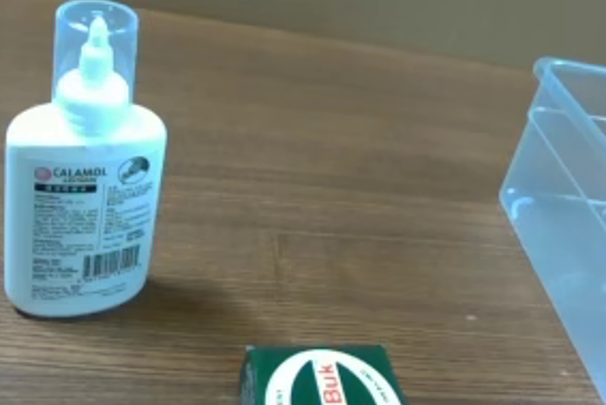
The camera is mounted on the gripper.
In reality, the bottle is 0.06 m wide.
From where the picture was taken, the bottle is about 0.26 m away.
